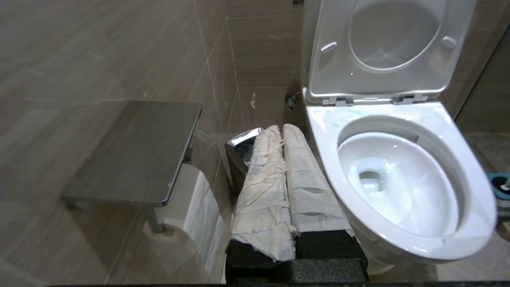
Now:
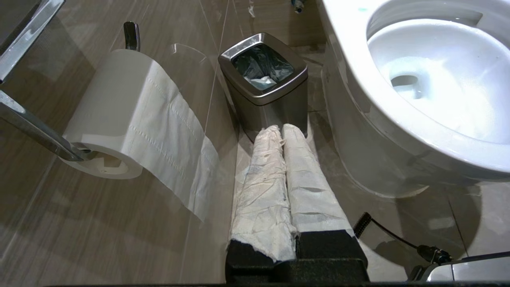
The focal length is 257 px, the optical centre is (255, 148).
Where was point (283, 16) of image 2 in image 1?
[277, 110]
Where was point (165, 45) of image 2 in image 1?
[193, 142]
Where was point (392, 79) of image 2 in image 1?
[360, 173]
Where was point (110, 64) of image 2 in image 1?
[177, 173]
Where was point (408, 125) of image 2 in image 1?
[363, 217]
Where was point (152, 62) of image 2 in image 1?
[200, 172]
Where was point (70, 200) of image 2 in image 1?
[132, 257]
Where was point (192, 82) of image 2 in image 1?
[205, 166]
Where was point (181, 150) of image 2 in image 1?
[207, 226]
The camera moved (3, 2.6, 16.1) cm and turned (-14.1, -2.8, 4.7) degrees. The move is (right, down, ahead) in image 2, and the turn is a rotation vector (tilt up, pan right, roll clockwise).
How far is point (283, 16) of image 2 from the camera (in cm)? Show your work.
Match in image 1: (277, 110)
Lens distortion: small
Without the rotation = (277, 110) rotated by (14.1, 2.8, -4.7) degrees = (286, 39)
Disparity in y = 39 - 16 = 23 px
Pixels from centre = 39 - 148 = -109 px
Depth = (focal length × move down - pixels from centre × move ahead) / disparity = (257 × 2.6 - (-109) × 16.1) / 23 = (668.2 - (-1754.9)) / 23 = 2423.1 / 23 = 105.4 cm
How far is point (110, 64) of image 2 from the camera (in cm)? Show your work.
Match in image 1: (177, 173)
Lens distortion: small
Without the rotation = (177, 173) rotated by (14.1, 2.8, -4.7) degrees = (190, 115)
Disparity in x = 190 - 110 = 80 px
Pixels from centre = 190 - 255 = -65 px
Depth = (focal length × move right - pixels from centre × move ahead) / disparity = (257 × 3 - (-65) × 16.1) / 80 = (771 - (-1046.5)) / 80 = 1817.5 / 80 = 22.7 cm
